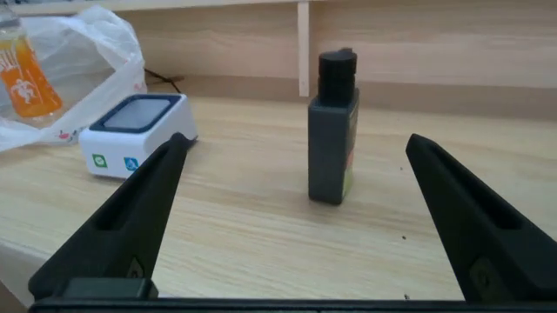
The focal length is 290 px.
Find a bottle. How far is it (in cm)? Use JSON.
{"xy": [335, 103], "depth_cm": 23.5}
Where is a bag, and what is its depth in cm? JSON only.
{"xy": [82, 70], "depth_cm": 63.3}
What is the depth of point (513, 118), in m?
0.397
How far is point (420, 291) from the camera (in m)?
0.210
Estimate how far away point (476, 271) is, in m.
0.080
